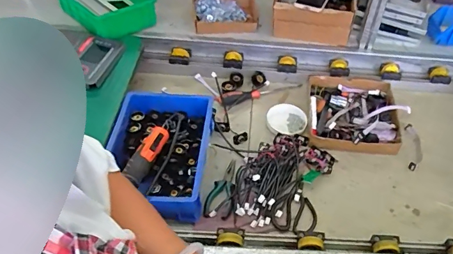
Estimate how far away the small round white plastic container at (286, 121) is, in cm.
95.6
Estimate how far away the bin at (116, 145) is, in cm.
81.0
